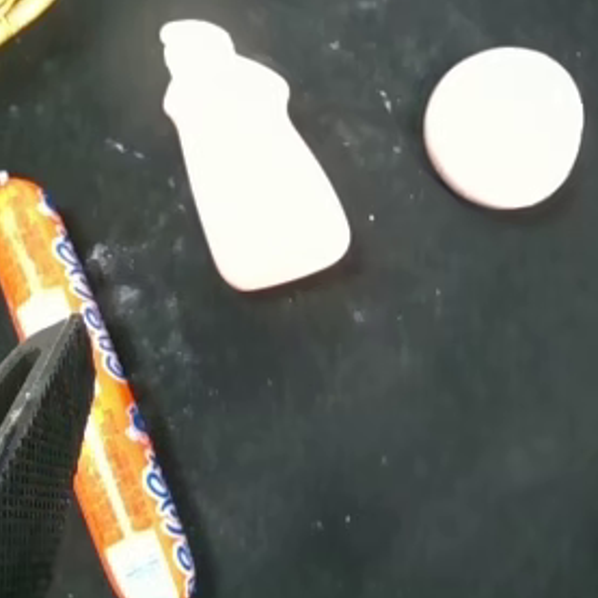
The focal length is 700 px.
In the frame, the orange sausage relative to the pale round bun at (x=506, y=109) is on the left.
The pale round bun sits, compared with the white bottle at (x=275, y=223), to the right in the photo.
